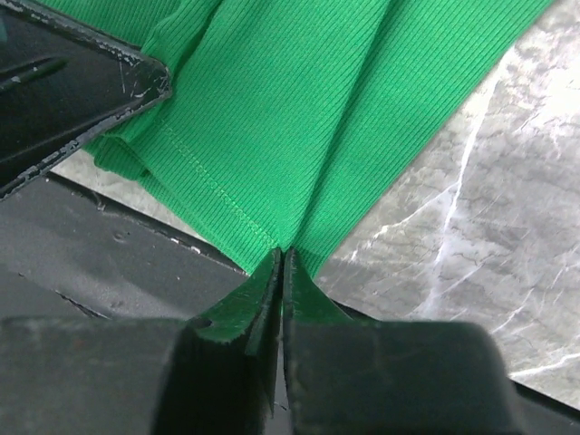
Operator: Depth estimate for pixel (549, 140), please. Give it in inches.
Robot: roughly 4.5 in
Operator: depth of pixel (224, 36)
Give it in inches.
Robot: roughly 5.0 in
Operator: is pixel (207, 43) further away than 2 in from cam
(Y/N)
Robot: Y
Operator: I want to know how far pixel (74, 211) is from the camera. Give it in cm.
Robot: roughly 17.8 cm
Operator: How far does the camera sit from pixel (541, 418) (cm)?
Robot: roughly 14.6 cm
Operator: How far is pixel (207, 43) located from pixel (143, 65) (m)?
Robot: roughly 0.024 m
